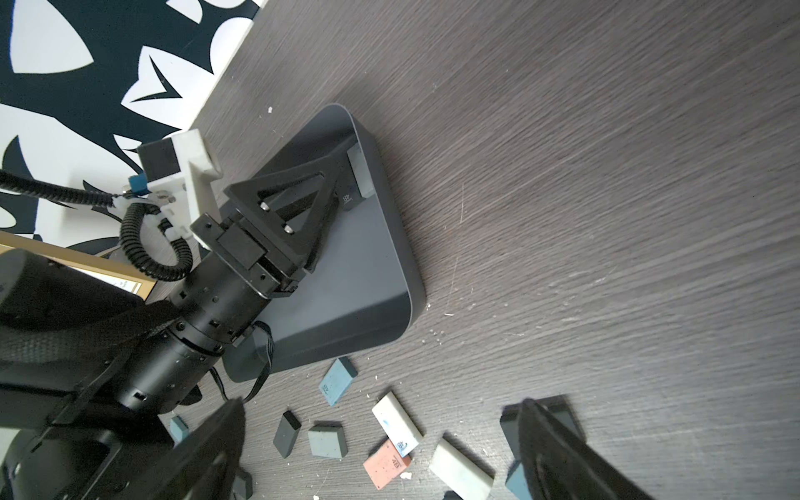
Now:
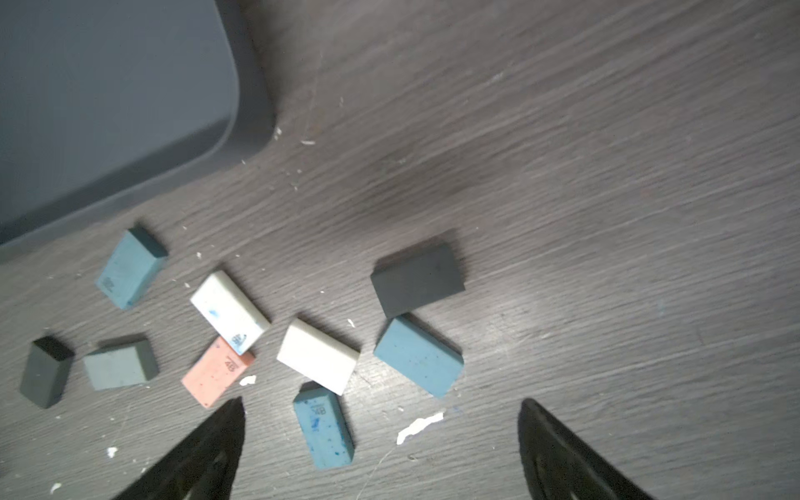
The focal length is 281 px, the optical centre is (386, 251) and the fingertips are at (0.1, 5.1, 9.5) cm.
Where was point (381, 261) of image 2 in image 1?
[508, 407]
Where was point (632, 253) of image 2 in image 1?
out of view
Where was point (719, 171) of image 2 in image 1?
out of view
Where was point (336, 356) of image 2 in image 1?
[474, 479]
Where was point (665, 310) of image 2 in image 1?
out of view
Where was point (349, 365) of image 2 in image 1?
[485, 489]
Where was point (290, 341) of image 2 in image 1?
[438, 457]
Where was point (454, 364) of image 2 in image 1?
out of view
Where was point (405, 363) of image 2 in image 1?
out of view
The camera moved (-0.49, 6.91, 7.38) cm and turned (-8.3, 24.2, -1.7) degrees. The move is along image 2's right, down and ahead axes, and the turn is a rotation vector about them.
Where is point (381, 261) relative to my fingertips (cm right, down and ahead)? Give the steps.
Match in image 1: (508, 407)
Lens distortion: small, but non-square pixels can throw off triangulation
Depth ≈ 15.8 cm
Right of the camera = (x - centre x) * depth / focal length = (381 - 386) * 15.8 / 281 = -0.3 cm
Down from the camera = (y - centre y) * depth / focal length = (261 - 251) * 15.8 / 281 = 0.6 cm
Offset = (right, down, depth) - fingertips = (-0.3, 0.6, 15.8) - (0.1, 5.1, 9.5) = (-0.4, -4.5, 6.3) cm
Is that point where the fingertips would close? no
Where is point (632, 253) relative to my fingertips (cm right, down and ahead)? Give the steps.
Match in image 1: out of view, so can't triangulate
Depth ≈ 13.6 cm
Right of the camera = (x - centre x) * depth / focal length = (632 - 386) * 13.6 / 281 = 11.9 cm
Down from the camera = (y - centre y) * depth / focal length = (253 - 251) * 13.6 / 281 = 0.1 cm
Offset = (right, down, depth) - fingertips = (11.9, 0.1, 13.6) - (0.1, 5.1, 9.5) = (11.8, -5.0, 4.1) cm
Is that point where the fingertips would close? no
